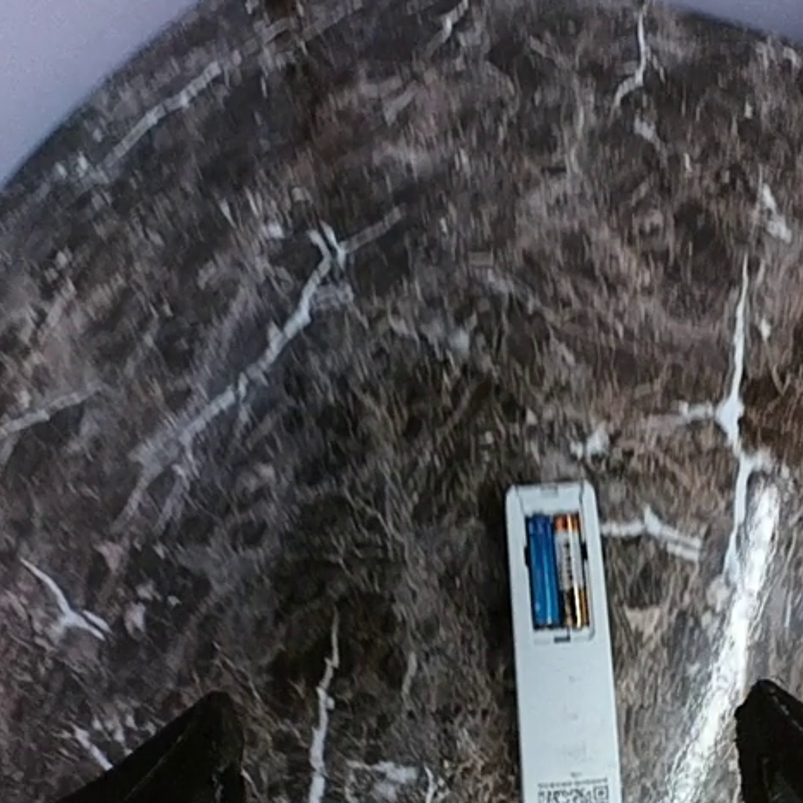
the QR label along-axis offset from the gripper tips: 4.4 centimeters.
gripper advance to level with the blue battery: 12.5 centimeters.
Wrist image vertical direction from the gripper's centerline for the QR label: Down.
